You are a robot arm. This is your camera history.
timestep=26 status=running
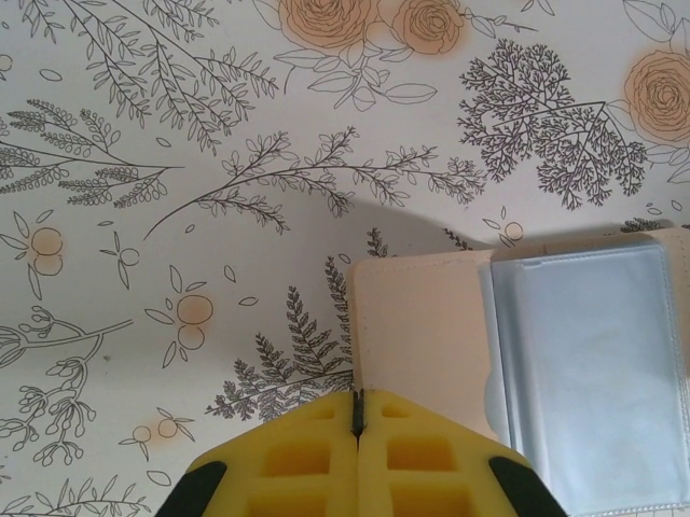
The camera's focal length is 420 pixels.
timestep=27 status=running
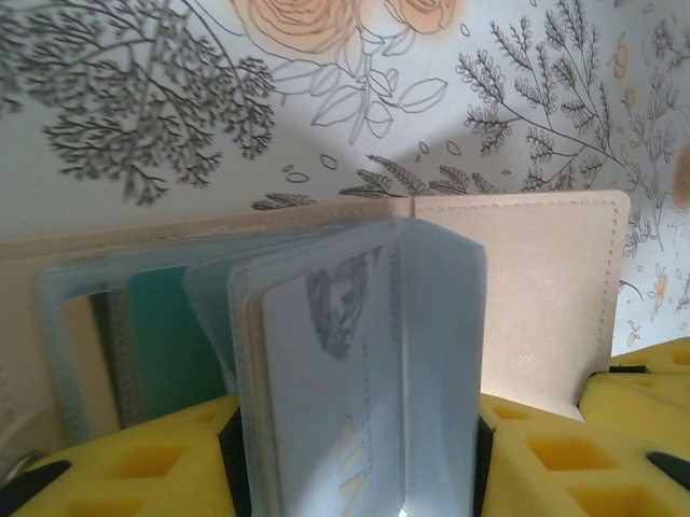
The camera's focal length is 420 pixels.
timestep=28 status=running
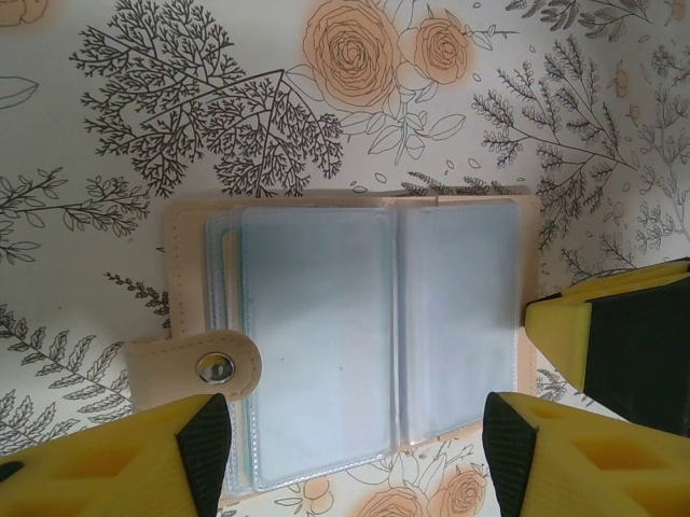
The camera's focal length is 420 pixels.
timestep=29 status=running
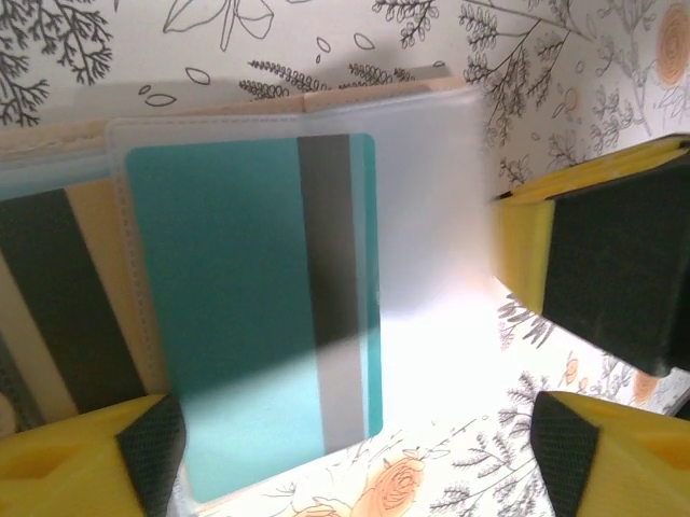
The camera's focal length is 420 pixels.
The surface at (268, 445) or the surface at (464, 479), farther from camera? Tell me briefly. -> The surface at (464, 479).
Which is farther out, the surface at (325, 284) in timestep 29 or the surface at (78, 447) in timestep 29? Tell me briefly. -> The surface at (325, 284) in timestep 29 lies farther out.
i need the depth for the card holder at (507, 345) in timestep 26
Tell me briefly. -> Its depth is about 5.9 in.
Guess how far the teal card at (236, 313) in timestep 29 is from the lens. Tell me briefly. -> It's roughly 3.9 in from the lens.
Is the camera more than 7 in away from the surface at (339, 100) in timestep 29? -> Nope
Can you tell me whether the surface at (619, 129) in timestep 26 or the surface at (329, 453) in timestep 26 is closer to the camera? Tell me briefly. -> The surface at (329, 453) in timestep 26 is closer to the camera.
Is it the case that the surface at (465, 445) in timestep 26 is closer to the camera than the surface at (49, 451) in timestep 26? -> Yep
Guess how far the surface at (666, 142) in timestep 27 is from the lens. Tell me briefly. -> Somewhere near 8.8 in.
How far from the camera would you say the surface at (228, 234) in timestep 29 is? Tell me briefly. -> The surface at (228, 234) in timestep 29 sits about 3.7 in away.
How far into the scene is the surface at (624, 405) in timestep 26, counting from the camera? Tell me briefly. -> It's 6.0 in away.
